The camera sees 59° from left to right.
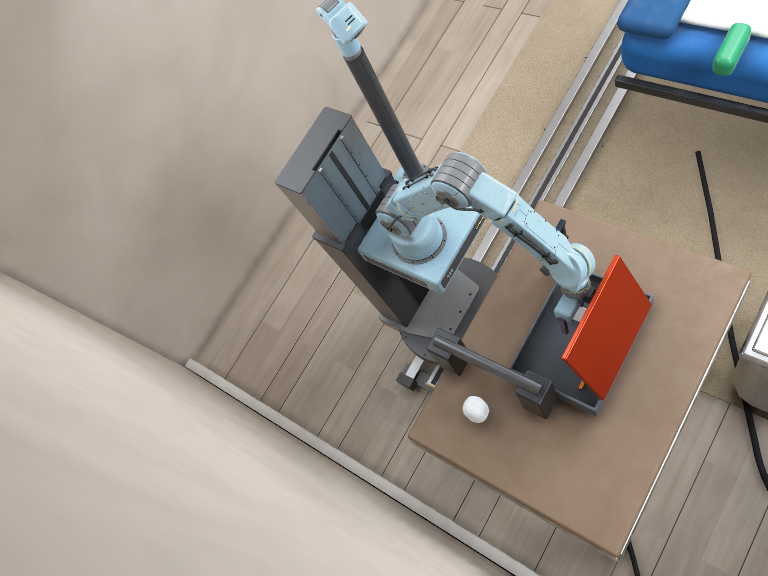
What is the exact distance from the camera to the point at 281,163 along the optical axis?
3158 mm

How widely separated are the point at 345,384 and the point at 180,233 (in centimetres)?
92.8

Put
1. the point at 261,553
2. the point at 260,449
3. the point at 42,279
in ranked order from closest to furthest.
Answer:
the point at 261,553 → the point at 260,449 → the point at 42,279

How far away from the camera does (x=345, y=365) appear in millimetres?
2904

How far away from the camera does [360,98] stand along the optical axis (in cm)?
346.5

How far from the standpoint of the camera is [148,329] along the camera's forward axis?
286.5 cm

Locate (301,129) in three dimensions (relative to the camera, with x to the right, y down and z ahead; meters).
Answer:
(-0.386, -0.741, 3.183)

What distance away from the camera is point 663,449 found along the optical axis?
1.638 metres

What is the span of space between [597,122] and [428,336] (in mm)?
1259

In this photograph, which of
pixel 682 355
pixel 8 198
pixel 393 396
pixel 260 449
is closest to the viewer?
pixel 260 449

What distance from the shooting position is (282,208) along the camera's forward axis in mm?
3286

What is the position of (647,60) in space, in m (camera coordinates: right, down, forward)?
(0.847, -0.732, 2.189)

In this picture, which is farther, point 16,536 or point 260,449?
point 260,449

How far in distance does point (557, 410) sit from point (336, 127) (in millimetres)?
941

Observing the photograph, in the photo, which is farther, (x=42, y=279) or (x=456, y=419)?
(x=42, y=279)

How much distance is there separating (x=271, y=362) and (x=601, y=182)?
1.618 meters

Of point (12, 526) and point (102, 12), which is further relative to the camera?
point (102, 12)

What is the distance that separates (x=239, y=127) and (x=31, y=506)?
259.8 centimetres

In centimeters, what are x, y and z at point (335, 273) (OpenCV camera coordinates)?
(-22.1, -6.6, 310.8)

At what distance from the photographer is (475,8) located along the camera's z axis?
348.2cm

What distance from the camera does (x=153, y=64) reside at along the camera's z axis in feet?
7.897

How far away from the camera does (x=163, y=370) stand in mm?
2181

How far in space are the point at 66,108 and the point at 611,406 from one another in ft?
6.208
